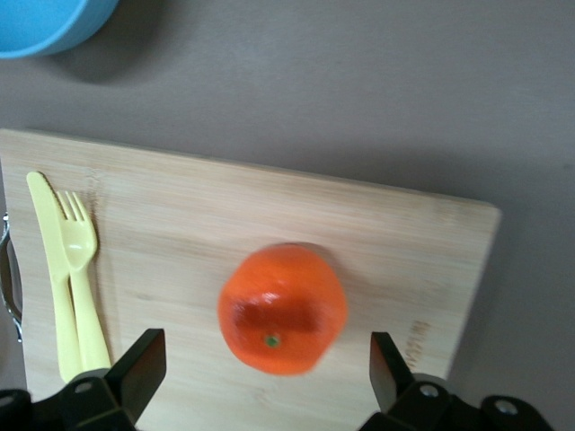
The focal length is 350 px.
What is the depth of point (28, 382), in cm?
30.0
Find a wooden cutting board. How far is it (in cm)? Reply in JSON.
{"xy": [178, 219], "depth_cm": 23.4}
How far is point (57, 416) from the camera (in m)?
0.098
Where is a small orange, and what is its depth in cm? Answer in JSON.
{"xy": [282, 307], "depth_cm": 18.5}
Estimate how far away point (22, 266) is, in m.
0.264
